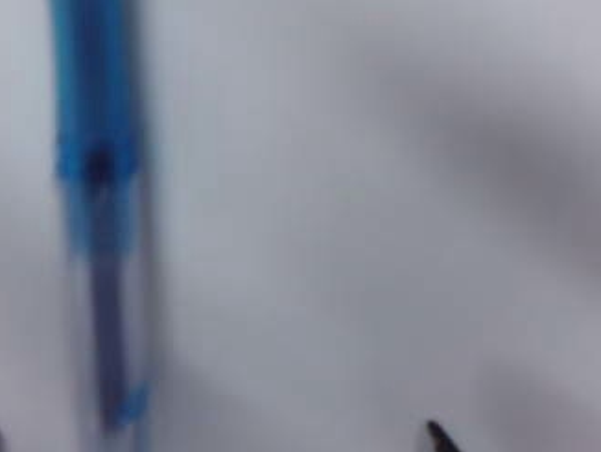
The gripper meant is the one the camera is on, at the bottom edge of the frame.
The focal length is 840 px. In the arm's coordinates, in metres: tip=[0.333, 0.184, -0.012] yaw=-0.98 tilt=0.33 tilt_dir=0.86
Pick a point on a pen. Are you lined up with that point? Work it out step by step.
Pen: at (98, 165)
Spot straight below the gripper: (250, 307)
Offset right in the picture ~ -0.020 m
Offset up in the picture ~ 0.023 m
Picture right, in the arm's axes = (cos(yaw), sin(yaw)) = (cos(-0.98), sin(-0.98)) = (0.557, -0.830)
Picture up, in the arm's axes = (-sin(yaw), cos(yaw)) = (0.830, 0.557)
Move = offset right * picture right + offset up * picture up = -0.020 * (0.557, -0.830) + 0.023 * (0.830, 0.557) = (0.008, 0.029) m
New position = tip + move = (0.333, 0.184) + (0.008, 0.029) = (0.341, 0.213) m
Length of the move = sqrt(0.008**2 + 0.029**2) = 0.030 m
Lined up (within 0.02 m)? 0.030 >= 0.02, so no
